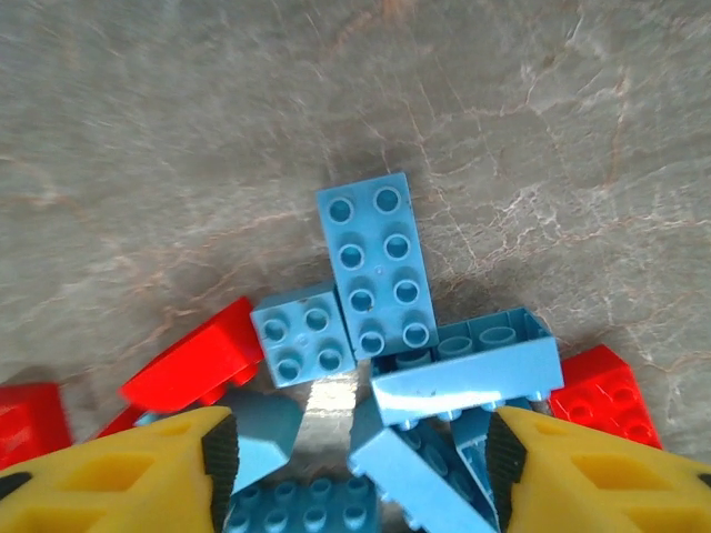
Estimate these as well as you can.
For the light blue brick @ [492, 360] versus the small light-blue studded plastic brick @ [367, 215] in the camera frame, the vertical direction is down.
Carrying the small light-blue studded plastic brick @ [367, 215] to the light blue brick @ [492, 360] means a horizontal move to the right in the frame.
